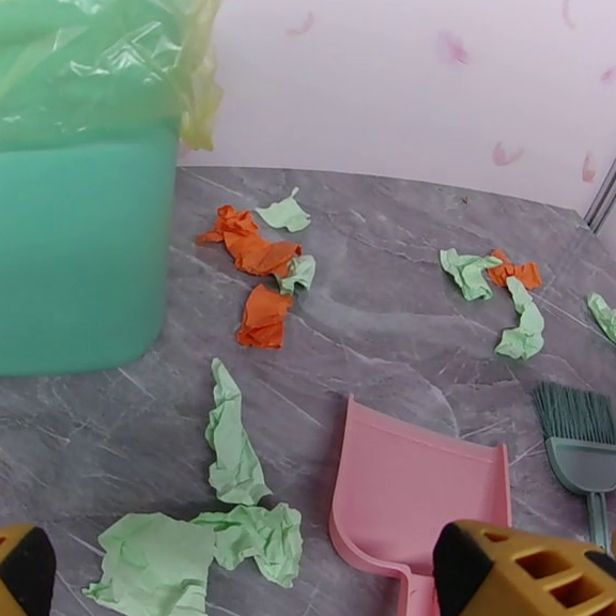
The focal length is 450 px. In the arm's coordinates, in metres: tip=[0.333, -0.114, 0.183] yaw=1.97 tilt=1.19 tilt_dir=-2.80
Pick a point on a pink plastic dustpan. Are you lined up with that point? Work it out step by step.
Pink plastic dustpan: pixel (409, 480)
Going straight down, the gripper lands at: (212, 610)
Error right in the image ≈ 0.138 m
Error up in the image ≈ 0.087 m
Image right, in the arm's axes = (cos(yaw), sin(yaw)) = (cos(1.97), sin(1.97)) = (-0.389, 0.921)
Image up, in the arm's axes = (-sin(yaw), cos(yaw)) = (-0.921, -0.389)
Move = error right · image right + error up · image up = 0.138 · (-0.389, 0.921) + 0.087 · (-0.921, -0.389) = (-0.134, 0.093) m
Goal = tip + move = (0.333, -0.114) + (-0.134, 0.093) = (0.199, -0.021) m
Distance to move = √((-0.134)² + 0.093²) = 0.163 m
Lined up (within 0.02 m)? 0.163 ≥ 0.02, so no
